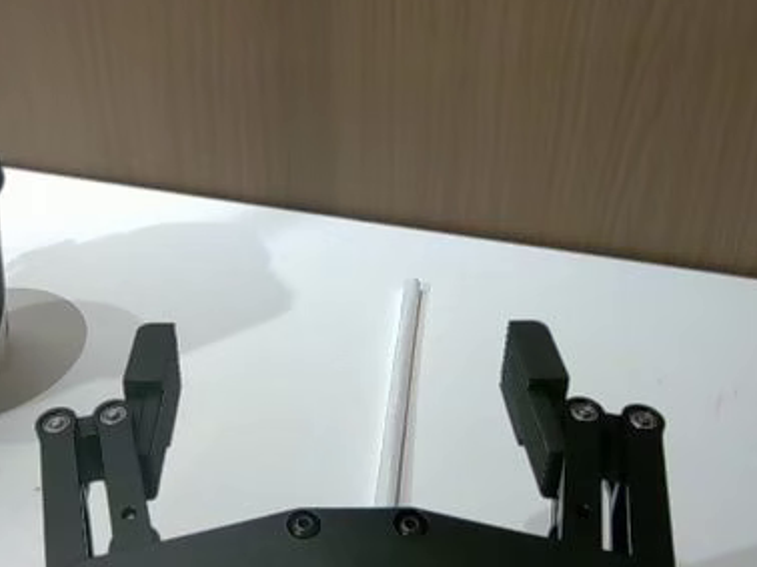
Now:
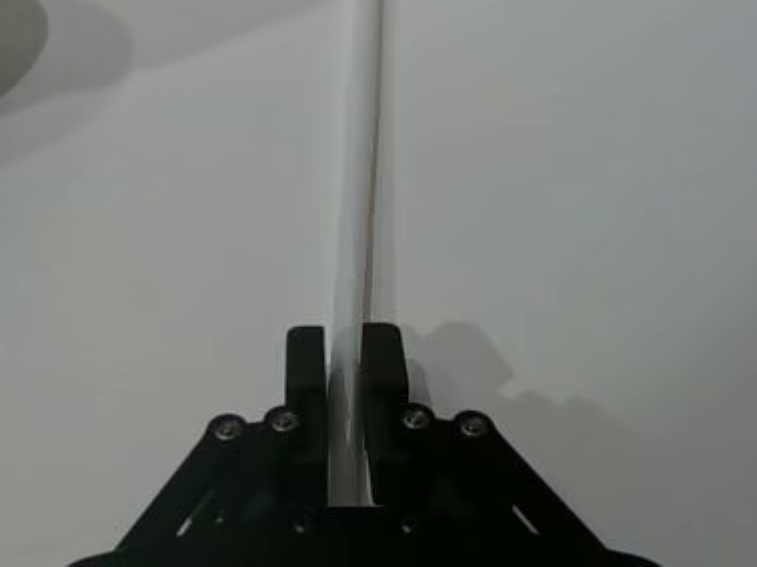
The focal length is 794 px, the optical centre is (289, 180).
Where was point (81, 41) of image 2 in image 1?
[109, 339]
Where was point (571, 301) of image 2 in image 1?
hidden
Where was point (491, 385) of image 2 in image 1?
out of view
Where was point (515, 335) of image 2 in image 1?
hidden
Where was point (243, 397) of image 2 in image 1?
out of view
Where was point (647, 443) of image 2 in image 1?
out of view
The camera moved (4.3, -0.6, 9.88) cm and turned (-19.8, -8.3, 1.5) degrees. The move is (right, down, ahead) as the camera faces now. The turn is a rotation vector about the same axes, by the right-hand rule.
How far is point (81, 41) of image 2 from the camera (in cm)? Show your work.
In image 1: (109, 339)
Lens distortion: small
Corrected for the turn = (109, 339) rotated by (19.8, 8.3, -1.5) degrees = (230, 64)
Parallax in x = 230 − 81 = 149 px
Pixels from centre = 230 − 289 = -59 px
Depth = (focal length × move right − pixels from centre × move ahead) / parallax = (794 × 4.3 − (-59) × 9.88) / 149 = (3414.2 − (-582.92)) / 149 = 3997.12 / 149 = 26.8 cm
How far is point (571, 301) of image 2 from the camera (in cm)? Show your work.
In image 1: hidden, so can't triangulate
Estimated depth ≈ 17.9 cm
